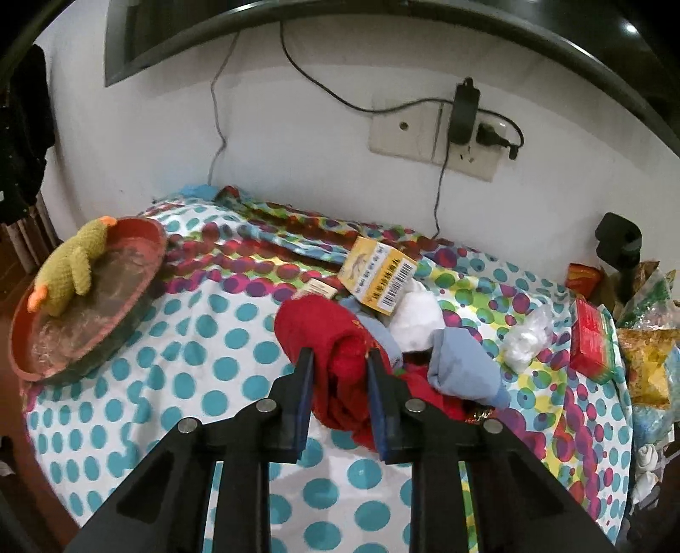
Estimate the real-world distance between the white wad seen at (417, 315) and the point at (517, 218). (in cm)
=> 23.8 cm.
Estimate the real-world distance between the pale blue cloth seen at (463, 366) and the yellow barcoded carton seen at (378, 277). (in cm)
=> 9.4 cm.
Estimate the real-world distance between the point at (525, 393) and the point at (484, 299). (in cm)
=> 12.6 cm.
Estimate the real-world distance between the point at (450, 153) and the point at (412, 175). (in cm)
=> 6.3 cm.
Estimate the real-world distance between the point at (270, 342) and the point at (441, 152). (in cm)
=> 29.9 cm.
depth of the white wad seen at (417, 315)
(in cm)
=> 21.5 cm.
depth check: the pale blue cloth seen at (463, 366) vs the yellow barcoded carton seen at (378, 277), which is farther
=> The yellow barcoded carton.
